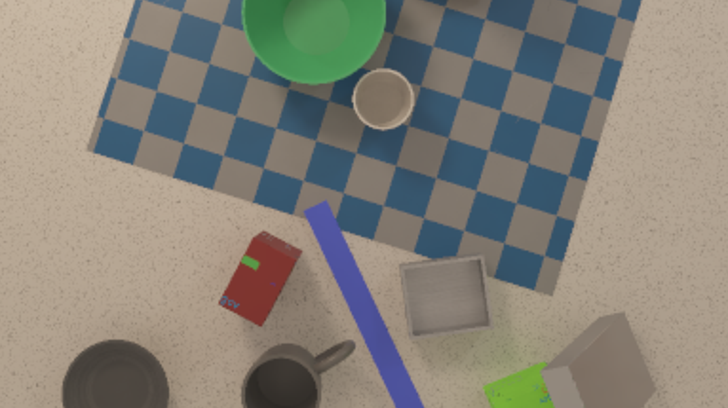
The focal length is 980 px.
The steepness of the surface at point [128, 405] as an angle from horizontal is 1 degree.
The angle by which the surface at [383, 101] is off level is 0 degrees.
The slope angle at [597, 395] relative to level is 52 degrees.
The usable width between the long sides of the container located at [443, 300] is 65 millimeters.
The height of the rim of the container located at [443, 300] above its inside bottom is 26 millimeters.
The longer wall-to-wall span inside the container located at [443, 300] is 75 millimeters.
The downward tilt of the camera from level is 88 degrees.
